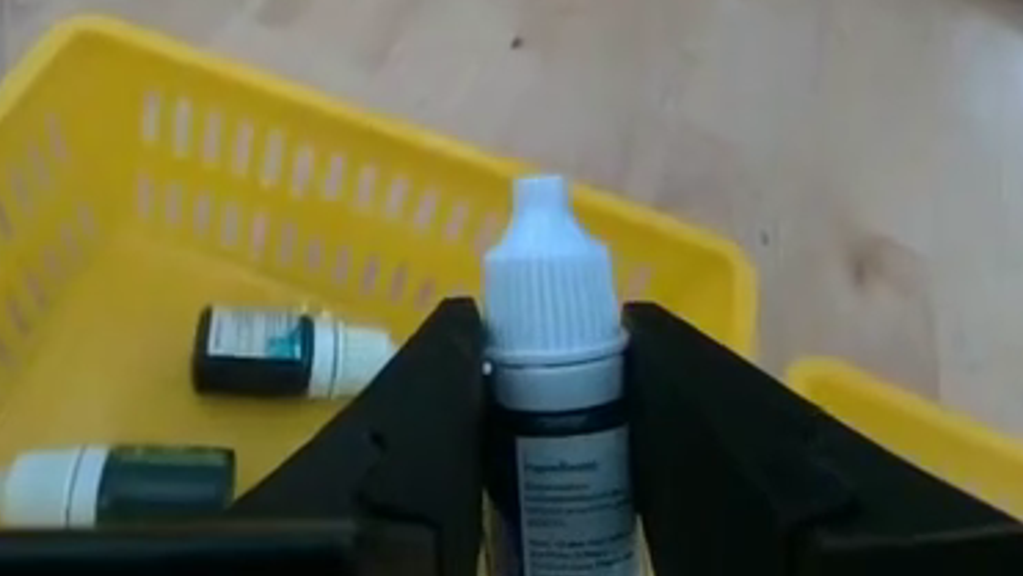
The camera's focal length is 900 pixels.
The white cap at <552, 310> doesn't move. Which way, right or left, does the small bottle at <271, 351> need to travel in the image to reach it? right
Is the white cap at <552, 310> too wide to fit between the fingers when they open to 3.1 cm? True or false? false
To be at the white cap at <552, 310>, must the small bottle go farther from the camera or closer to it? closer
